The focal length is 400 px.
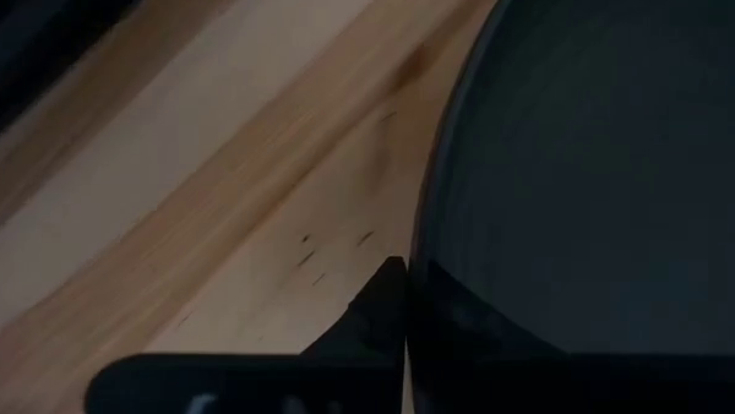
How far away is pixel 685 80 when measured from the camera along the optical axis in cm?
13.2

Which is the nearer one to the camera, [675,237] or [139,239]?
[139,239]

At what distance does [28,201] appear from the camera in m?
0.101

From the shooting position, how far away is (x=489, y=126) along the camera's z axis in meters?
0.118

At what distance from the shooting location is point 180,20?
101 mm

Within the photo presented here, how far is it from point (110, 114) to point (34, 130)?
0.018m

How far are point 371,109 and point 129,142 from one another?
6.5cm

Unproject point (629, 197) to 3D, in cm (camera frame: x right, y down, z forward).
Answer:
(9.2, -0.3, 13.6)

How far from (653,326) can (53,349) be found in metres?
0.200

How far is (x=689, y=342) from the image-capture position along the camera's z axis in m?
0.155

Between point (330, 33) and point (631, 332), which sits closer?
point (330, 33)

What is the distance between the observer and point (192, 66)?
103 mm

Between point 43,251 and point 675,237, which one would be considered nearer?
point 43,251

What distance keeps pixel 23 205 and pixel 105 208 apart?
18mm

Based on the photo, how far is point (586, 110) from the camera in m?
0.126

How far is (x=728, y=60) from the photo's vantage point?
13.5 centimetres

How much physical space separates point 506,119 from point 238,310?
9.8cm

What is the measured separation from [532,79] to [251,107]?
0.083 meters

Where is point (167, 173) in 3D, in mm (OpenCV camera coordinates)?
(-53, -9, 106)

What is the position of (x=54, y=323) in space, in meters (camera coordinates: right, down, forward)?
(-0.084, 0.031, 0.107)

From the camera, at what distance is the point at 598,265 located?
0.137m
